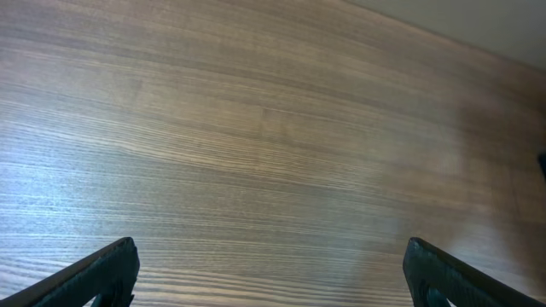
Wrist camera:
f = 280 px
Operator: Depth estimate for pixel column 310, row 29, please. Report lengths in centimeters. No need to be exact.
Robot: Pixel column 310, row 29 sits about 48 centimeters away.
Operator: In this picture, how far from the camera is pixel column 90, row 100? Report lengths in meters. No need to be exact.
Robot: 0.33 meters from the camera.
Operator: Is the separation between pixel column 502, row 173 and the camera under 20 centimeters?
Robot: No
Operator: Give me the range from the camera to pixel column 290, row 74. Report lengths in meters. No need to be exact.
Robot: Around 0.43 meters.
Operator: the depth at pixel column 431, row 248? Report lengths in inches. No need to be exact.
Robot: 3 inches or so.
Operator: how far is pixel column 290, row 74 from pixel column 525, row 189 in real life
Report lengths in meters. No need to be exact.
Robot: I get 0.49 meters.
